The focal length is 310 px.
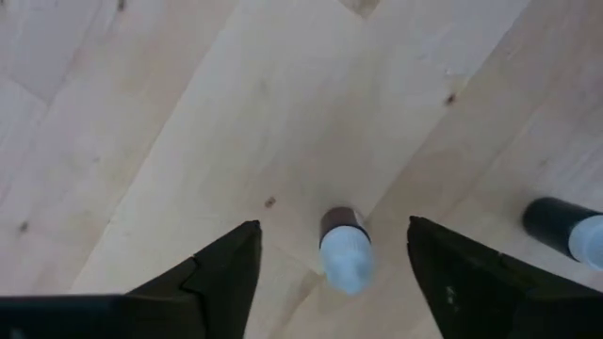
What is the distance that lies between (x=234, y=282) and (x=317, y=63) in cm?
8.4

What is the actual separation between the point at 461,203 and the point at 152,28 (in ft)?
0.459

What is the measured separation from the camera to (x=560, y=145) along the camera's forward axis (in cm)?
11.9

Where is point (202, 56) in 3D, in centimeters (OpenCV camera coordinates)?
(-3.9, -4.5, 11.7)

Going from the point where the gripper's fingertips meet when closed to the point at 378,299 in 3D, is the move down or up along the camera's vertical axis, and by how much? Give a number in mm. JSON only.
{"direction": "down", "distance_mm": 37}

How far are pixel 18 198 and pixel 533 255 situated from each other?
0.717ft

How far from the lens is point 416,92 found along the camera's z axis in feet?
0.386

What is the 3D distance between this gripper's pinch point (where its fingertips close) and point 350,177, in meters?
0.024

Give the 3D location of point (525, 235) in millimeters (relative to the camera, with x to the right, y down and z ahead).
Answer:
(92, 26, 125)

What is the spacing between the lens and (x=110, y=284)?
135 millimetres

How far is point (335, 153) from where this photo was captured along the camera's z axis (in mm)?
123

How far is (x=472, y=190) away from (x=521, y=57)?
53mm

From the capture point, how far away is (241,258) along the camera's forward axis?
81 millimetres

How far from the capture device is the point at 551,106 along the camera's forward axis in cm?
11.6

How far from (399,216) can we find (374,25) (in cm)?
7.6

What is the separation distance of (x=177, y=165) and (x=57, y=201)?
0.180ft

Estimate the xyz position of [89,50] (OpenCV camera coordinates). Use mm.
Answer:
(-83, -47, 117)

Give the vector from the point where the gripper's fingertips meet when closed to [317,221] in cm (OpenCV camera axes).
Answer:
(-0.4, 0.2, 1.9)

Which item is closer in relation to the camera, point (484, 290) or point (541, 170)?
point (484, 290)

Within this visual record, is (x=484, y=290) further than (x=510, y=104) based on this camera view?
No

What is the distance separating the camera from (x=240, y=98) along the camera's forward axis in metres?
0.120

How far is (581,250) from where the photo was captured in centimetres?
9.7

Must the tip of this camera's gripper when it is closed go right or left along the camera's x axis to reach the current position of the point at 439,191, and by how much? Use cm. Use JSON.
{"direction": "right", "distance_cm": 4.5}

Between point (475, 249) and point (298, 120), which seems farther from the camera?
point (298, 120)

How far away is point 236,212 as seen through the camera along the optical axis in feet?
0.420
